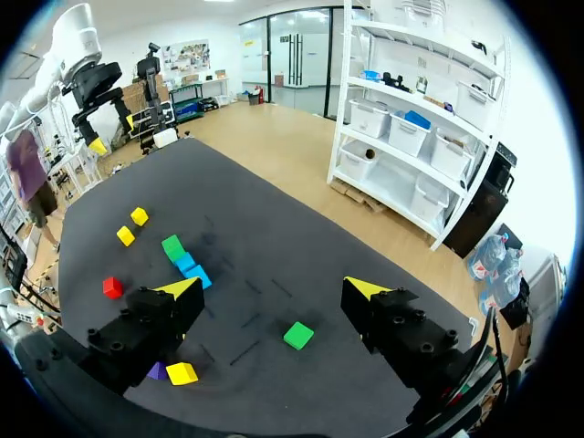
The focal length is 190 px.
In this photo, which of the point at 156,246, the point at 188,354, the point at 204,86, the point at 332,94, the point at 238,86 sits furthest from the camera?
the point at 238,86

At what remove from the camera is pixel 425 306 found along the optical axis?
25.2 cm

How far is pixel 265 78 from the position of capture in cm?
323.0

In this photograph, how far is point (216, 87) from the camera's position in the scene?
3.193 meters

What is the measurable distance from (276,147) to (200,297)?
221.1 cm

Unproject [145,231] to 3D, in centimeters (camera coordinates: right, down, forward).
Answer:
(-31.9, 4.4, 37.7)

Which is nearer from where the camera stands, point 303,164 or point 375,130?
point 375,130

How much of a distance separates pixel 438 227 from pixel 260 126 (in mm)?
2554

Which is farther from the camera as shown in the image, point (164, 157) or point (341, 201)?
point (341, 201)

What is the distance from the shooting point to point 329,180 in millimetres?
1661

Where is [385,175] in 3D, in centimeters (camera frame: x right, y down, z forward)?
(92.8, -32.6, 149.4)

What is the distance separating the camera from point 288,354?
0.221 meters

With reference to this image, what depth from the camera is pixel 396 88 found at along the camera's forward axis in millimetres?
974

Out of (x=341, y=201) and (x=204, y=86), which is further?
(x=204, y=86)

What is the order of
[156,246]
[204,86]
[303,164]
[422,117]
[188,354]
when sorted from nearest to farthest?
[188,354]
[156,246]
[422,117]
[303,164]
[204,86]

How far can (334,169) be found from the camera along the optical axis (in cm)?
158.3

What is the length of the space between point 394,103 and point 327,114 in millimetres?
1965

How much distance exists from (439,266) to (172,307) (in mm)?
1598

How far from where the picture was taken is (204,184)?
1.640 ft

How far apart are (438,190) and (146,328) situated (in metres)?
1.633

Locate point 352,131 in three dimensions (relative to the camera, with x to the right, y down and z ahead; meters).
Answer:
(0.532, -0.592, 1.254)

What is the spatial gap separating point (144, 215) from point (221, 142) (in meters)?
2.119

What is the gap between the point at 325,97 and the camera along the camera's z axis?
2.812 meters
